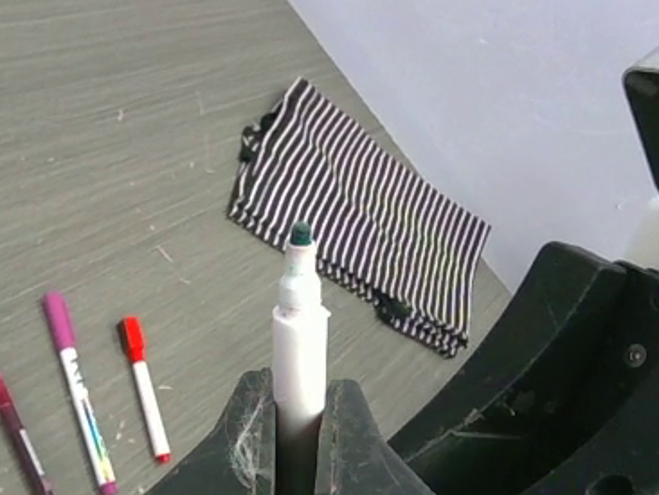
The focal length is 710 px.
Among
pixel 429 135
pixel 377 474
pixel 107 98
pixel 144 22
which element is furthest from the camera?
pixel 429 135

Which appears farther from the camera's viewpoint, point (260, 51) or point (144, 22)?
point (260, 51)

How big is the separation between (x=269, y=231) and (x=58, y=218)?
187 mm

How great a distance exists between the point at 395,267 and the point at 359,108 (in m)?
0.228

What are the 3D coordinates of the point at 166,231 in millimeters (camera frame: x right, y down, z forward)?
(-131, -13, 567)

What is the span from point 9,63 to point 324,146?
0.994 ft

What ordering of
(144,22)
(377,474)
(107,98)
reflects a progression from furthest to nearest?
(144,22), (107,98), (377,474)

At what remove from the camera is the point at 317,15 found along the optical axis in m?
0.901

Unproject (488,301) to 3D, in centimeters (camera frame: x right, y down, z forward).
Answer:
(17.6, 6.1, 78.9)

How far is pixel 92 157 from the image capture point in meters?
0.562

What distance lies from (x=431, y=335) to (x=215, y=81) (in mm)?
325

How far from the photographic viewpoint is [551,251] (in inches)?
7.18

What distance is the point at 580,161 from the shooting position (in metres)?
0.781

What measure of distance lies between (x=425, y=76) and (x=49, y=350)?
0.562 m

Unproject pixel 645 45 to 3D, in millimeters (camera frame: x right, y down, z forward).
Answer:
(307, -195, 711)

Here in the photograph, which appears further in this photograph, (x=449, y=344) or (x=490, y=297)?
(x=490, y=297)

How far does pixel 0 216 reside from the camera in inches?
19.08

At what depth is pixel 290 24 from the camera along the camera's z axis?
33.10 inches

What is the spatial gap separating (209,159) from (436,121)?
32.8 cm

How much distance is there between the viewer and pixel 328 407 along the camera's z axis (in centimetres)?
12.1

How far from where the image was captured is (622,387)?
0.168m

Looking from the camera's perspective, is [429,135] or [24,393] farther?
[429,135]

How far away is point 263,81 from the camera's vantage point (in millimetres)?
750
